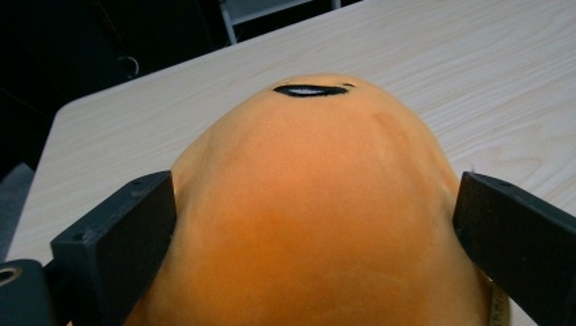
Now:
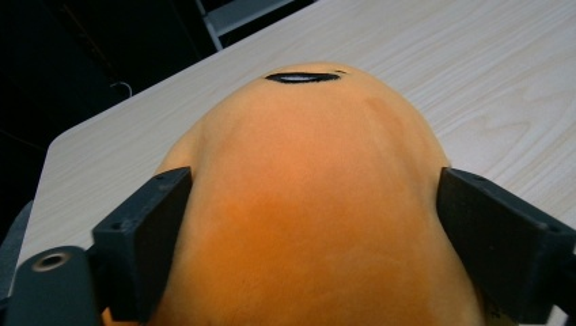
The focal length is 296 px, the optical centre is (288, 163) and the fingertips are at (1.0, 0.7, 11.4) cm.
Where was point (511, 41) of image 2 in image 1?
[531, 77]
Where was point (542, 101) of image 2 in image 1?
[556, 140]
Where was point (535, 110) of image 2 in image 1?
[549, 149]
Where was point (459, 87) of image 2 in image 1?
[476, 115]
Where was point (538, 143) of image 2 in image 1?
[549, 180]
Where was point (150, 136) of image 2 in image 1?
[162, 118]
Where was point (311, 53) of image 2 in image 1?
[332, 59]
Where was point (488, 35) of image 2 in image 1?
[509, 68]
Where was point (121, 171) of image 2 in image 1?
[131, 150]
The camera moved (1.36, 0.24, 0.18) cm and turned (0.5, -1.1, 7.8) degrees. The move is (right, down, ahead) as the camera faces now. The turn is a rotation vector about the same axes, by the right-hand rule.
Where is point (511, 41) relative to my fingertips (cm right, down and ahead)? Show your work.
Match in image 1: (531, 77)
Lens distortion: small
Corrected for the turn = (531, 77) rotated by (-0.5, 1.1, -7.8) degrees = (526, 46)
Parallax in x = 526 - 511 = 15 px
Pixels from centre = 526 - 288 = 238 px
Depth = (focal length · move right - pixels from centre · move ahead) / parallax = (296 · 1.36 - 238 · 0.18) / 15 = (402.56 - 42.84) / 15 = 359.72 / 15 = 24.0 cm
Right of the camera ≈ 18.3 cm
Down from the camera ≈ -10.0 cm
From the fingertips = (right, down, depth) - fingertips = (18.3, -10.0, 24.0) - (1.0, 0.7, 11.4) = (17.3, -10.7, 12.6) cm
Would closing now pinch that exact spot? no
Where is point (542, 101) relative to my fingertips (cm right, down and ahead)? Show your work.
Match in image 1: (556, 140)
Lens distortion: small
Corrected for the turn = (556, 140) rotated by (-0.5, 1.1, -7.8) degrees = (561, 105)
Parallax in x = 561 - 542 = 19 px
Pixels from centre = 561 - 288 = 273 px
Depth = (focal length · move right - pixels from centre · move ahead) / parallax = (296 · 1.36 - 273 · 0.18) / 19 = (402.56 - 49.14) / 19 = 353.42 / 19 = 18.6 cm
Right of the camera ≈ 16.2 cm
Down from the camera ≈ -4.0 cm
From the fingertips = (right, down, depth) - fingertips = (16.2, -4.0, 18.6) - (1.0, 0.7, 11.4) = (15.2, -4.7, 7.2) cm
Would closing now pinch that exact spot? no
